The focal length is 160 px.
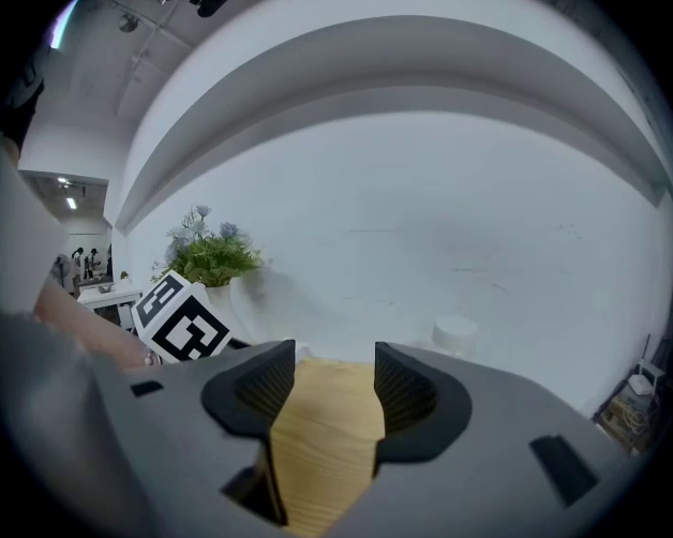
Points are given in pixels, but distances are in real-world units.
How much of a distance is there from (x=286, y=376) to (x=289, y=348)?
0.059 ft

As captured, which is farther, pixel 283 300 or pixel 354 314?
pixel 283 300

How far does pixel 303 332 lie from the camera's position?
1.236ft

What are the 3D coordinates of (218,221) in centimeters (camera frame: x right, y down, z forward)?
(-38.8, -15.5, 44.8)

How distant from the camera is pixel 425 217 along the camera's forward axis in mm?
283

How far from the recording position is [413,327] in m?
0.304

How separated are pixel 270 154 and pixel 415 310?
52.7 cm

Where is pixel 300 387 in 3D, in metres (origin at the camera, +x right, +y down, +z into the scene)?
(-0.071, 0.235, 0.275)

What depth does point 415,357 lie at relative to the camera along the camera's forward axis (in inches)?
2.75

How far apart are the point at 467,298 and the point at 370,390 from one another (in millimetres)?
262

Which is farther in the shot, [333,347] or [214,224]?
[214,224]

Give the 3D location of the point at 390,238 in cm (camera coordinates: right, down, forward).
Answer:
(10.7, -6.0, 30.7)

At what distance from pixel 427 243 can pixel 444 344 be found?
184 mm

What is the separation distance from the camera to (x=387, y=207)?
303mm

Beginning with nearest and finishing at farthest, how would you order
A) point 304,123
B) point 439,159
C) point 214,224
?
point 439,159, point 304,123, point 214,224

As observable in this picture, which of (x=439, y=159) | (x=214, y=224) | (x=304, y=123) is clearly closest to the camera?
(x=439, y=159)

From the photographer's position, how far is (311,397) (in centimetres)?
25.1

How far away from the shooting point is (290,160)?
35.4 cm

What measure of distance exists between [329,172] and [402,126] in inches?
7.74

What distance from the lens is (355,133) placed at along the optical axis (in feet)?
0.995

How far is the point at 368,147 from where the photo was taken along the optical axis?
11.80 inches

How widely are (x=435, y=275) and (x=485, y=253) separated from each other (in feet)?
0.385
